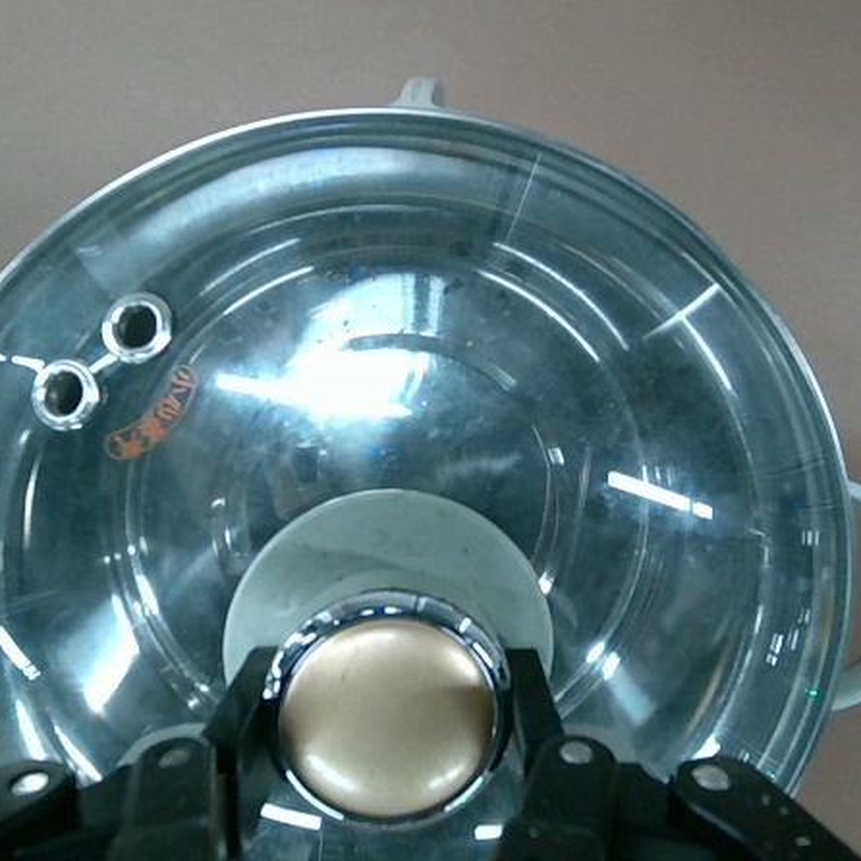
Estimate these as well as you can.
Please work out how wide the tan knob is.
39 mm.
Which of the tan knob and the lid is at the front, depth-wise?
The tan knob.
